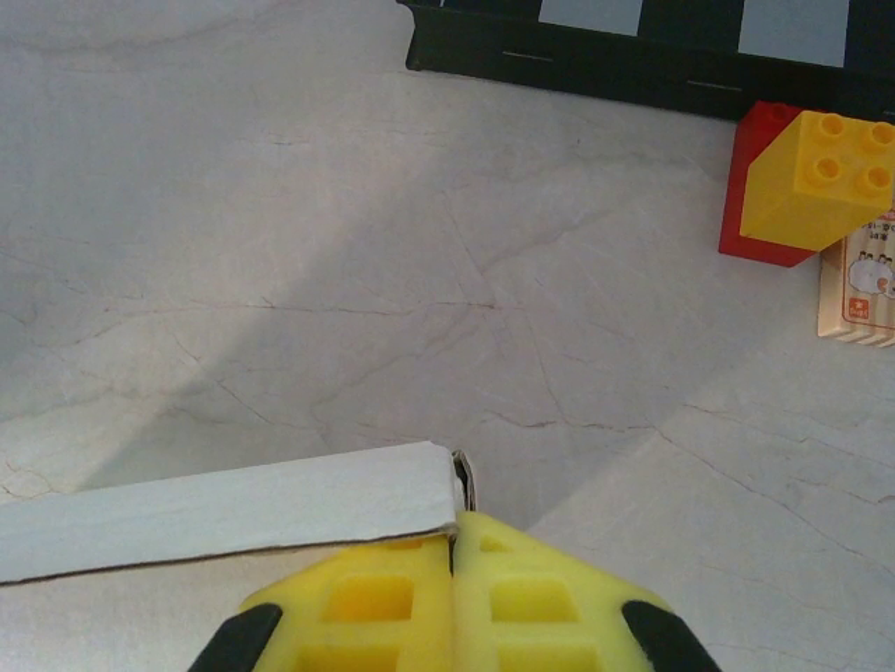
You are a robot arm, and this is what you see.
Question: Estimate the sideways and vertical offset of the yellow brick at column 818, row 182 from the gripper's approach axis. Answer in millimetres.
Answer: It's 123 millimeters right and 39 millimeters up.

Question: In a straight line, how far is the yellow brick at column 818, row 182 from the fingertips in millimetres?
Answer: 175 millimeters, roughly.

